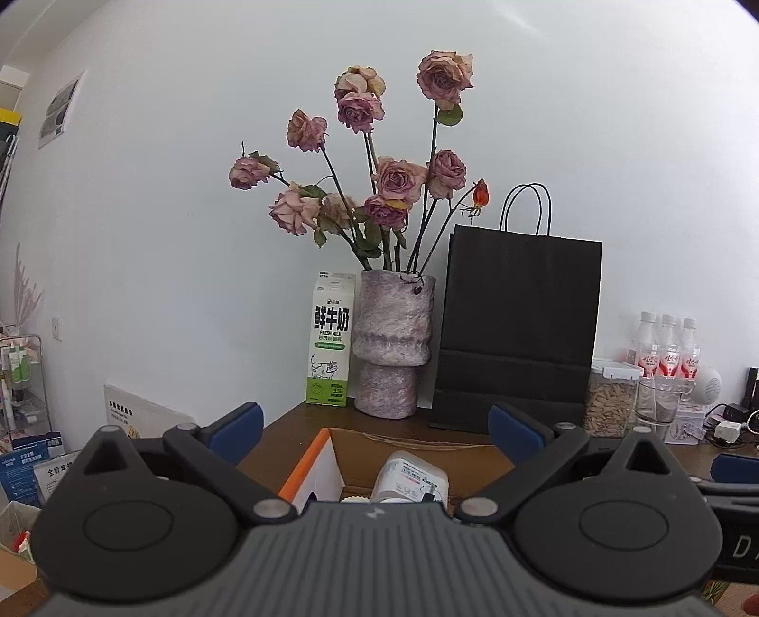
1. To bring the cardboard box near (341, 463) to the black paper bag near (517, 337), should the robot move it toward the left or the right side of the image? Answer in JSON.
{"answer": "right"}
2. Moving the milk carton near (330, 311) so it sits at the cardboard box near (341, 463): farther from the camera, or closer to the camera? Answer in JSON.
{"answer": "closer"}
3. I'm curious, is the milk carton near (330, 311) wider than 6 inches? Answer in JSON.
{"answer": false}
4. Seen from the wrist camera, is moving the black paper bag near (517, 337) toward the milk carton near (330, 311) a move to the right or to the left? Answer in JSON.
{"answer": "left"}
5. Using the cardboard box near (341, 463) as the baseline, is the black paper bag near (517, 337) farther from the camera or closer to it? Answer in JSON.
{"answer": "farther"}
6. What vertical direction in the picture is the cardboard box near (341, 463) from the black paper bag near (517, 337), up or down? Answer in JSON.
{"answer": "down"}
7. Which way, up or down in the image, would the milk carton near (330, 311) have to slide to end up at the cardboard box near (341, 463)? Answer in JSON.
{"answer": "down"}
